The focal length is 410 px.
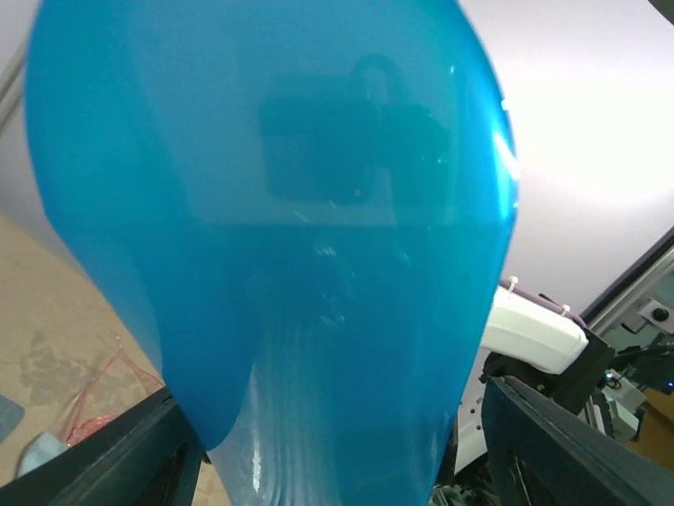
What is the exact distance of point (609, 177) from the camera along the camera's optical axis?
2.219ft

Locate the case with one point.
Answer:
(305, 232)

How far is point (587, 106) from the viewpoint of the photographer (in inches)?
25.21

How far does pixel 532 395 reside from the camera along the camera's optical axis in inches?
3.12

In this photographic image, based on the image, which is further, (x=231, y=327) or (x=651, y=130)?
(x=651, y=130)

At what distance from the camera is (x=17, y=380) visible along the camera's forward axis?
0.453 meters

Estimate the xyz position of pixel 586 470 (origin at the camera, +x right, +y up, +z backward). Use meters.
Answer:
(0.037, -0.033, -0.061)

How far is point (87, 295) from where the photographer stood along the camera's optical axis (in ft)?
2.101

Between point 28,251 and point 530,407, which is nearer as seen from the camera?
point 530,407

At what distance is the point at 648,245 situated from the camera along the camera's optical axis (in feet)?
2.362

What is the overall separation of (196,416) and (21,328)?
0.565m

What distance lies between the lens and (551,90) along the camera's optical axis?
63.1 cm

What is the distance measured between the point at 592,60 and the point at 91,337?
846 millimetres

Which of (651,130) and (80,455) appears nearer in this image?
(80,455)

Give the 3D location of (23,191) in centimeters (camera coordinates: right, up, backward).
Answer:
(-55.0, 11.0, -71.0)

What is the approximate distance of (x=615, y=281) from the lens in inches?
29.11

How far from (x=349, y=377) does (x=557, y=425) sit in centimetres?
3.8

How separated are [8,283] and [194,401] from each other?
0.631m
